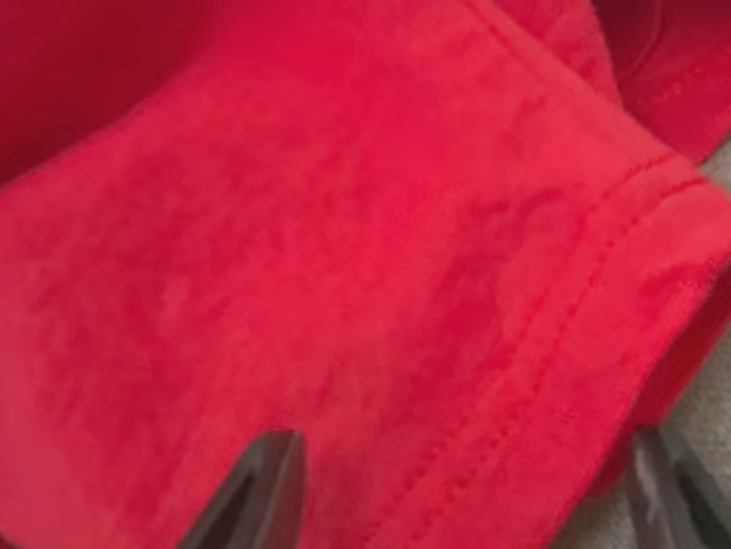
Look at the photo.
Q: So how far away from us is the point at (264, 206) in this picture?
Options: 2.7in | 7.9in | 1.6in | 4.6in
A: 4.6in
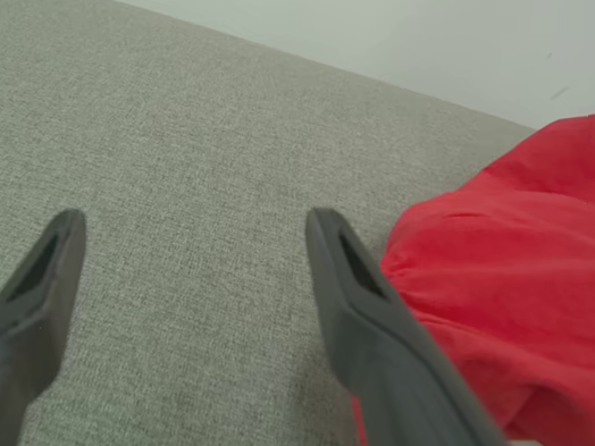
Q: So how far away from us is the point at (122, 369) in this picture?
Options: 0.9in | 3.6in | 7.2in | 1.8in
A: 7.2in
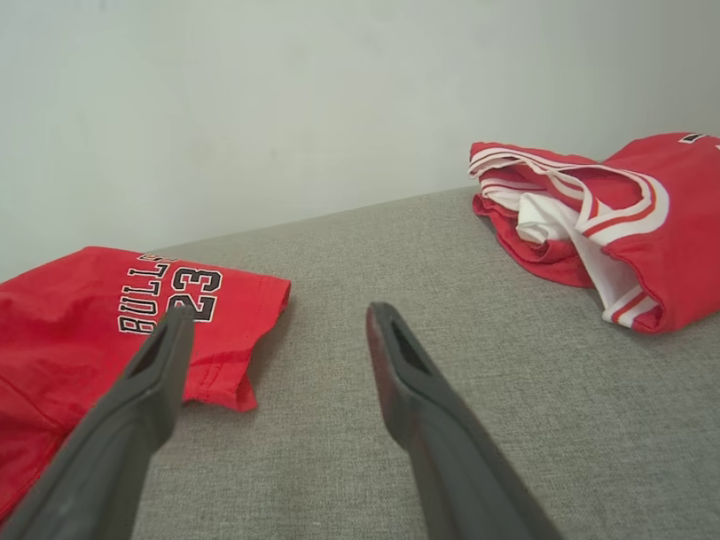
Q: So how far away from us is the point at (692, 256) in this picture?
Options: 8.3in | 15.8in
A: 8.3in
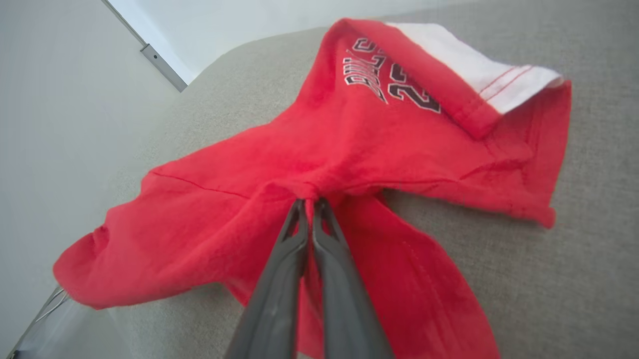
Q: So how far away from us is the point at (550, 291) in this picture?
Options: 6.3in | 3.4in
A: 3.4in
